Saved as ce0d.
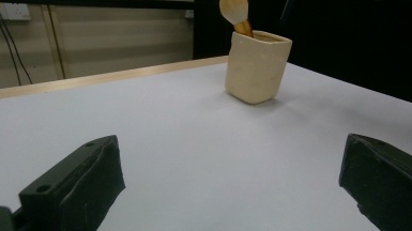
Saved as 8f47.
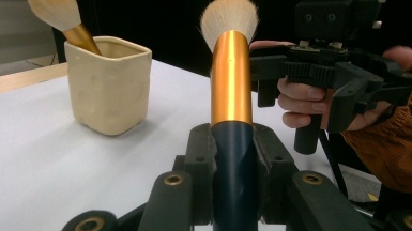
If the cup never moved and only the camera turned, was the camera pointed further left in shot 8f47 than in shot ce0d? no
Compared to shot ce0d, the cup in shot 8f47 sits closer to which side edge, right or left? left
